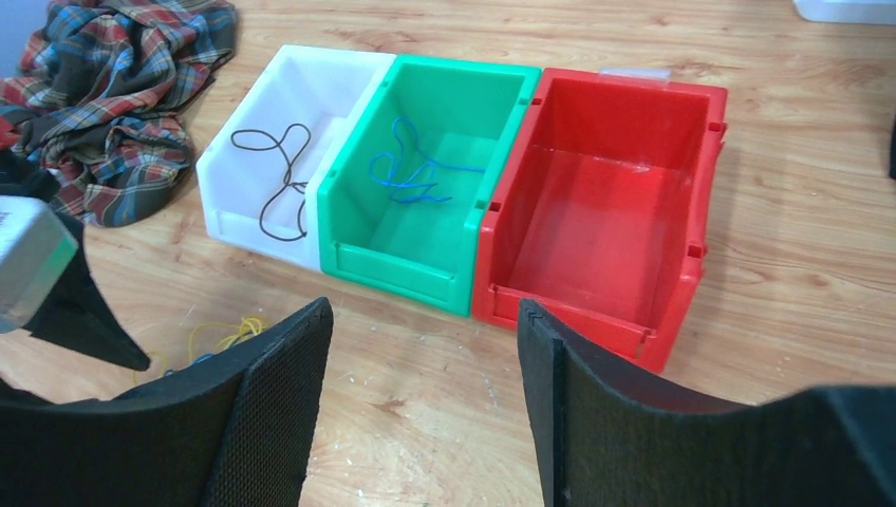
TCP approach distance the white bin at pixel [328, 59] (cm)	29.8
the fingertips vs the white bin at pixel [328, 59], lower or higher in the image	lower
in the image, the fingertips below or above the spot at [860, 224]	below
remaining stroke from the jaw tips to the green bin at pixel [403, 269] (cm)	11.1
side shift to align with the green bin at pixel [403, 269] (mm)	22 left
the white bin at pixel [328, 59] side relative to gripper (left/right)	left
